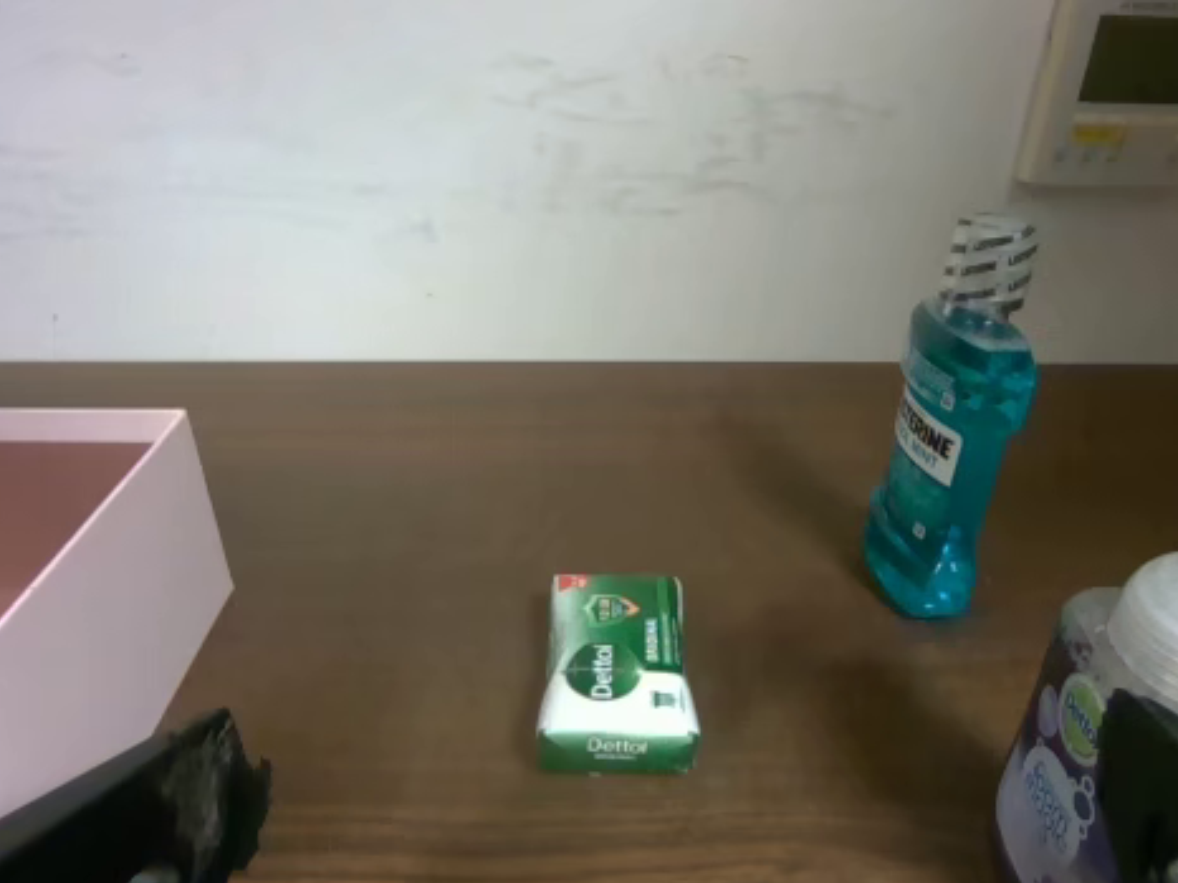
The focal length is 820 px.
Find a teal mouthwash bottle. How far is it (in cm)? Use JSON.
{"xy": [969, 363], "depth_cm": 32.8}
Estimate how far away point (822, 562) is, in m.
0.417
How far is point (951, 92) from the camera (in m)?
0.559
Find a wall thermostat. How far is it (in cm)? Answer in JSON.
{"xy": [1143, 54], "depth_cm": 54.7}
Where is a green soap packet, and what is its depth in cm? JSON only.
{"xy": [615, 724], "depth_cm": 28.5}
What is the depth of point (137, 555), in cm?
28.4
